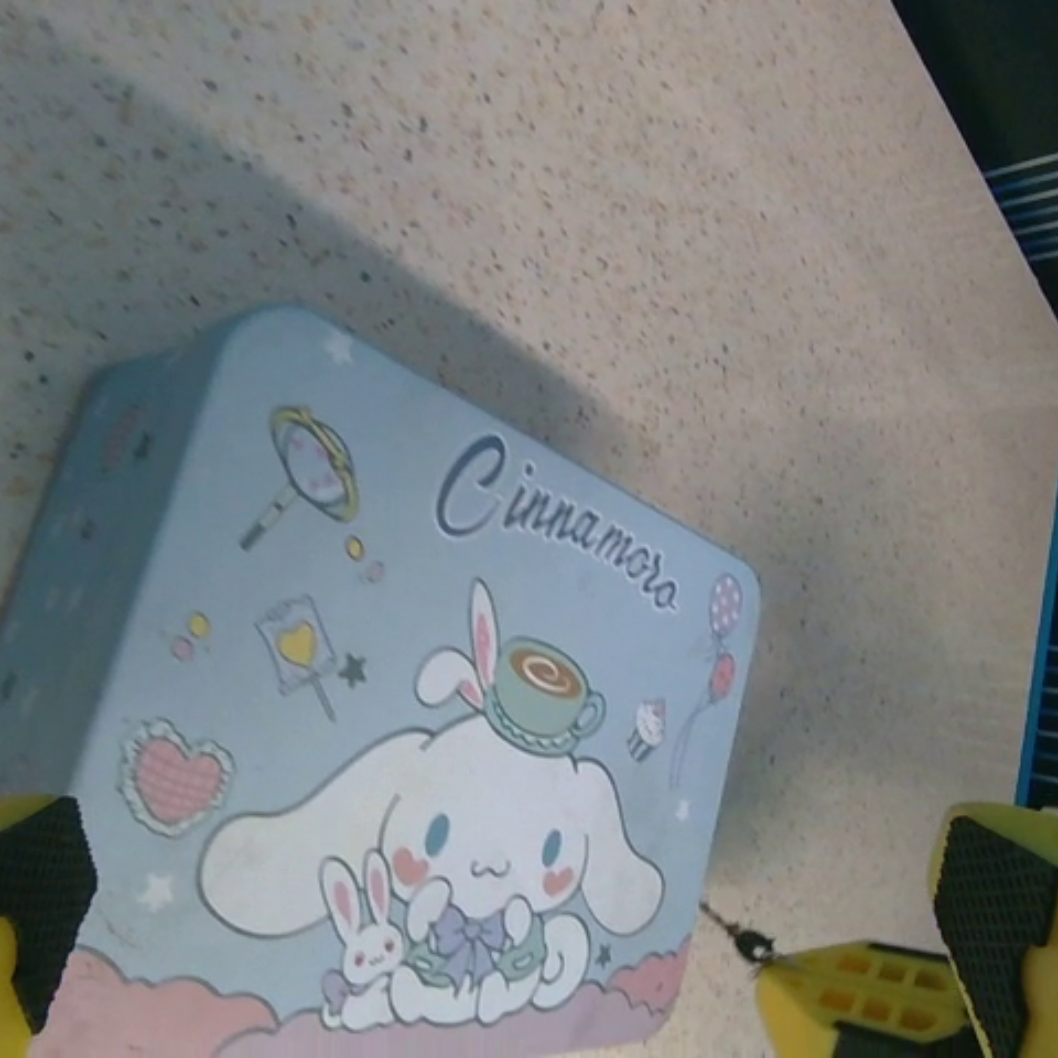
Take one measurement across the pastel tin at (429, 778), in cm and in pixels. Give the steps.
Physical size: about 18.2 cm
Edge pixels: (1, 619), (701, 880)
Apparent size = sqrt((701 - 1)^2 + (880 - 619)^2) = 747 px
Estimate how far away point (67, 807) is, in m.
0.091
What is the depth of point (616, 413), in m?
0.318
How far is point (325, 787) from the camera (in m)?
0.150
